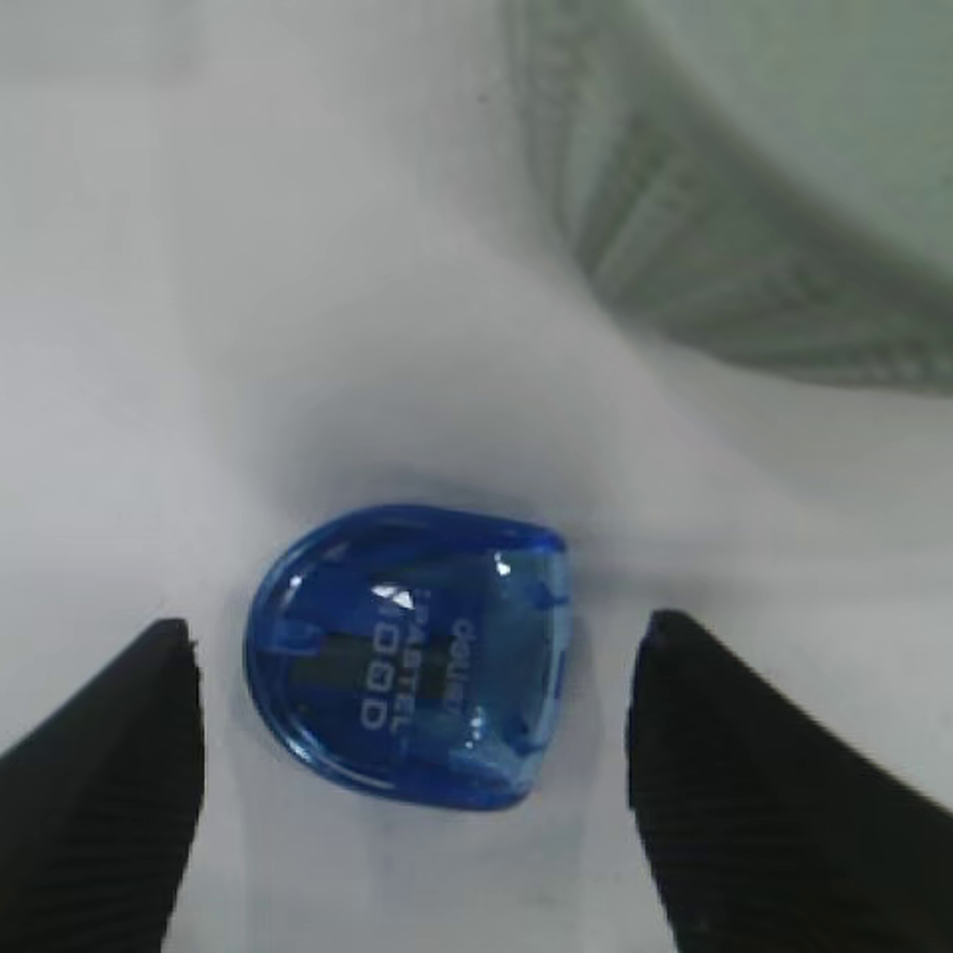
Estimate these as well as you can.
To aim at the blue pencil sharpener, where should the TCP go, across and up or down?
0.1 cm right, 0.1 cm down
